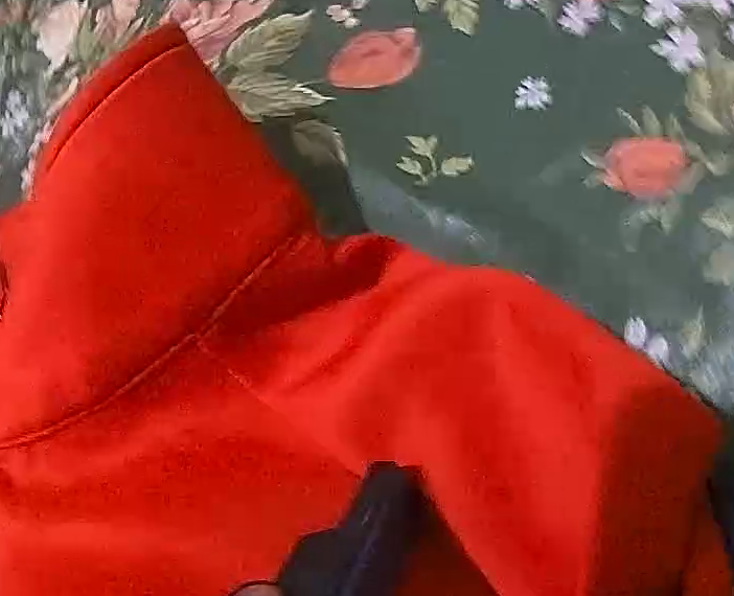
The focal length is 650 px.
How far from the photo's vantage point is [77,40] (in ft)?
1.153

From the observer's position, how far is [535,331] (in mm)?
106

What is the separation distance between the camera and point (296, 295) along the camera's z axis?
140 mm

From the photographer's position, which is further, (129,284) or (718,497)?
(129,284)

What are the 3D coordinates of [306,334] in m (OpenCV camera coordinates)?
(-0.013, 0.007, 0.136)

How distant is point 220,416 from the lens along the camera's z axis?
129 millimetres

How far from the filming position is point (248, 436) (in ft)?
0.411

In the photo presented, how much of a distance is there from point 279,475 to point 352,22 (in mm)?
142

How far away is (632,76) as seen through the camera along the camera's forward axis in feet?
0.471

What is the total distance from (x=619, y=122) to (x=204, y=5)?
0.168m

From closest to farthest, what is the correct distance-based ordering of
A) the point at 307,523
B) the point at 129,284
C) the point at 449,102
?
the point at 307,523
the point at 129,284
the point at 449,102

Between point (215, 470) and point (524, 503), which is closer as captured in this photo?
point (524, 503)

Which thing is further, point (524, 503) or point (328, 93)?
point (328, 93)

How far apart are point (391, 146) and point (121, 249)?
75 millimetres

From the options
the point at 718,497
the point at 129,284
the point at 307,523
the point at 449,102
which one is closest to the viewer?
the point at 718,497

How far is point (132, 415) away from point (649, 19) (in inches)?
6.28

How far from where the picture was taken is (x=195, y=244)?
0.137 metres

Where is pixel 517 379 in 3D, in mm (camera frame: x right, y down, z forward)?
(24, 13, 103)

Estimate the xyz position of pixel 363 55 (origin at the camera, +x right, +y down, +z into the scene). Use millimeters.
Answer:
(-4, -72, 186)

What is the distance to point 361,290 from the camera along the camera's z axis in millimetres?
140

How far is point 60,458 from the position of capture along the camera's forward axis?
0.136 meters

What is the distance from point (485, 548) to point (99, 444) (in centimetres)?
8.8
